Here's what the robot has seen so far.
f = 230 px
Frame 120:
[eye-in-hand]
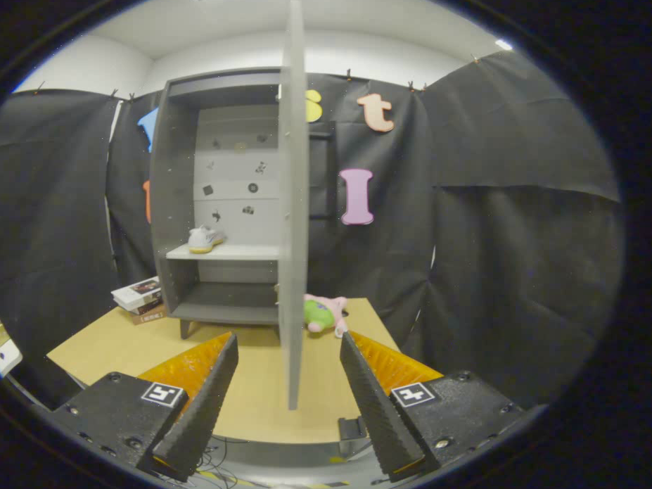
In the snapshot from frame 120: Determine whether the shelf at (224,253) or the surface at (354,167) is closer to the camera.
Between the shelf at (224,253) and the surface at (354,167), the lens is nearest to the shelf at (224,253).
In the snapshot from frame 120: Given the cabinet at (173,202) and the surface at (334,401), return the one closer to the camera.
For the cabinet at (173,202) versus the surface at (334,401), closer to the camera is the surface at (334,401).
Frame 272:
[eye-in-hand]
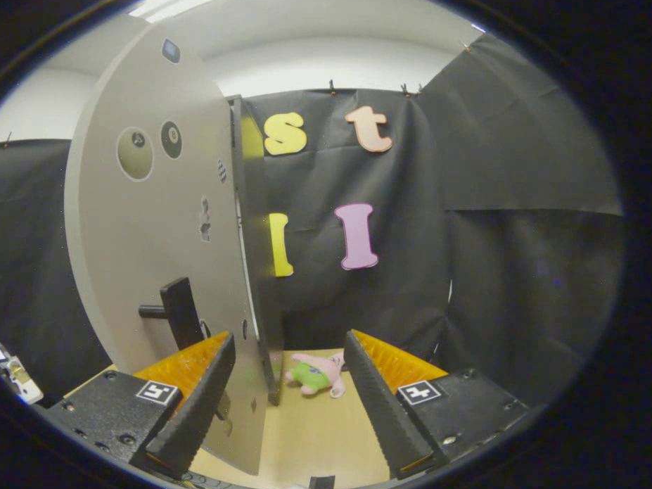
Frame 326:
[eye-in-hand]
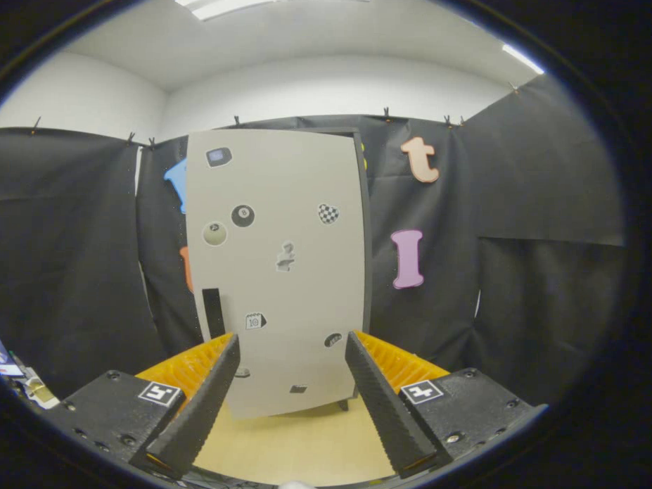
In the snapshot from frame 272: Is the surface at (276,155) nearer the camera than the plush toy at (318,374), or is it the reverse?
Between the surface at (276,155) and the plush toy at (318,374), the one more in the foreground is the plush toy at (318,374).
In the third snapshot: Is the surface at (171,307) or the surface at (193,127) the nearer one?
Between the surface at (171,307) and the surface at (193,127), the one closer to the camera is the surface at (171,307).
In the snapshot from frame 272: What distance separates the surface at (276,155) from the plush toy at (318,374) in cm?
The distance of the surface at (276,155) from the plush toy at (318,374) is about 98.5 centimeters.
